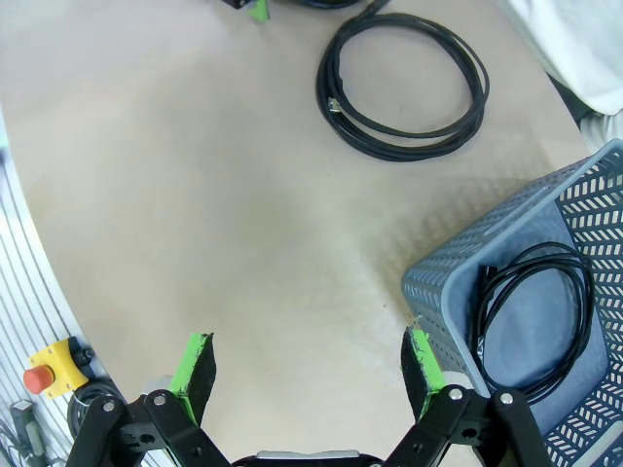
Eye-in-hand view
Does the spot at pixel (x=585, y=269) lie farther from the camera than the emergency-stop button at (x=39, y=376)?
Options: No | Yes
No

